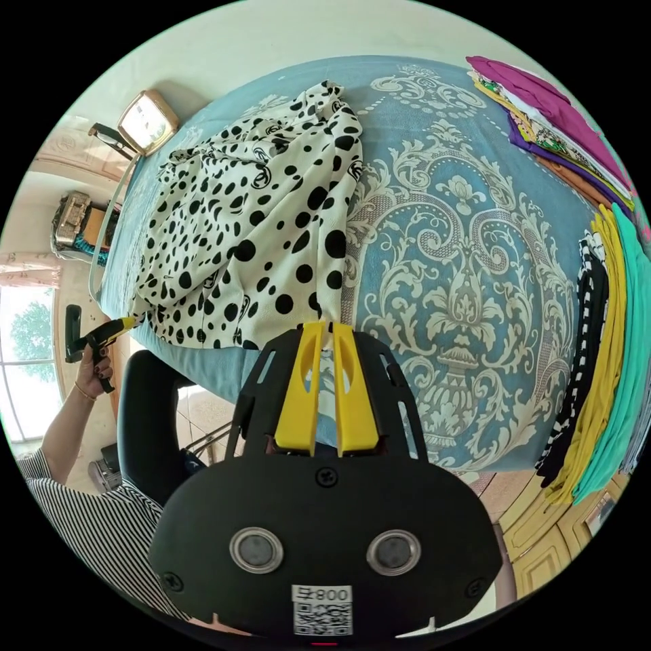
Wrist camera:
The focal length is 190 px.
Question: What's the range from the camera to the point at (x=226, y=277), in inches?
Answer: 8.4

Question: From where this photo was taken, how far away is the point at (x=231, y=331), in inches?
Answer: 8.9

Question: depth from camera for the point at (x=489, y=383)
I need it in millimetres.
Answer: 150

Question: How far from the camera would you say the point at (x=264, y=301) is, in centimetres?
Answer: 20.4

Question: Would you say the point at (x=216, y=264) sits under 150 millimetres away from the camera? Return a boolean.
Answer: False

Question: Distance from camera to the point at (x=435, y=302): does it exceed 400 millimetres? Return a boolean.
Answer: False

